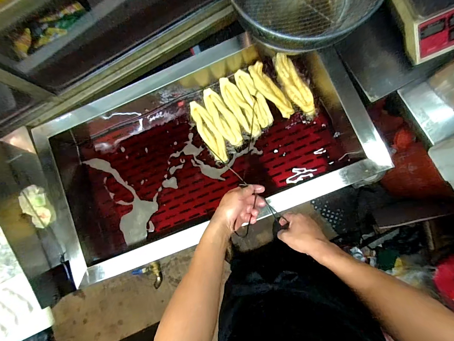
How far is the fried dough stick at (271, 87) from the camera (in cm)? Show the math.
Edge pixels: (252, 65), (289, 118)
Physical span ≈ 20.9 cm
Apparent span = √((289 − 252)² + (118 − 65)²) = 65 px
Focal length ≈ 230 px
Distance from the camera = focal length × physical span / apparent span = 230 × 20.9 / 65 = 74.0 cm
